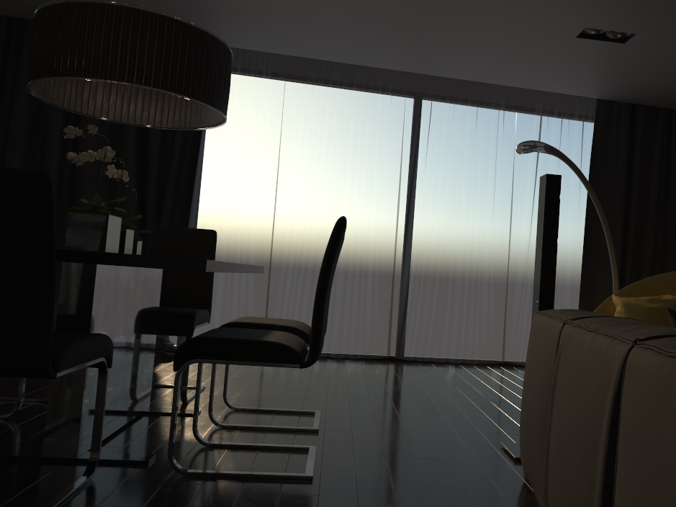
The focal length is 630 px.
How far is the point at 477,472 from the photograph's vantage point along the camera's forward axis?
2.49 m

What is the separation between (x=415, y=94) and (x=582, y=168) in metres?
1.81

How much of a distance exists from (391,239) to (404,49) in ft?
5.65

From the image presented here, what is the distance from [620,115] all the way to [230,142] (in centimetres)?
355

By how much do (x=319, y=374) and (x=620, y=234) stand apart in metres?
3.02

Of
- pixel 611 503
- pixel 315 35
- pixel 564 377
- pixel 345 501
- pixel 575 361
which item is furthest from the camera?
pixel 315 35

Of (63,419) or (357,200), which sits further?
(357,200)

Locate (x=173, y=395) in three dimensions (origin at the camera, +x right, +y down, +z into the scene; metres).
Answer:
(-0.57, 0.50, 2.33)

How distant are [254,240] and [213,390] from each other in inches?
107

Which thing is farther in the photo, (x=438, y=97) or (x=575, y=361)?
(x=438, y=97)

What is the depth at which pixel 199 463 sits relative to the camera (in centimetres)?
248

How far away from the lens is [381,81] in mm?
5754

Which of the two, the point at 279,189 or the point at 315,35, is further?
the point at 279,189

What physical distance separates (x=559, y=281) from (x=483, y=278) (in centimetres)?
76

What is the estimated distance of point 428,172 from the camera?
581 centimetres

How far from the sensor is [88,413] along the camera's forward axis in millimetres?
2509

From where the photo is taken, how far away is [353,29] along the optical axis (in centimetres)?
452

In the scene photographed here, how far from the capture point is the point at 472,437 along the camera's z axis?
3.05m

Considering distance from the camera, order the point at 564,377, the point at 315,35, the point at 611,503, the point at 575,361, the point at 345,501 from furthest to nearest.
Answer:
the point at 315,35, the point at 345,501, the point at 564,377, the point at 575,361, the point at 611,503

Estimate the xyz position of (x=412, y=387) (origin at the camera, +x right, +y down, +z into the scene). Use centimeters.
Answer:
(52, 93, 438)

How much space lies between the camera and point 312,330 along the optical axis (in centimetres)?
235

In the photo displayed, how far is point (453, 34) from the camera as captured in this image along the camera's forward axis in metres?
4.40

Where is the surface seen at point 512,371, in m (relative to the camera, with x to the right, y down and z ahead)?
(1.54, 1.05, 5.47)
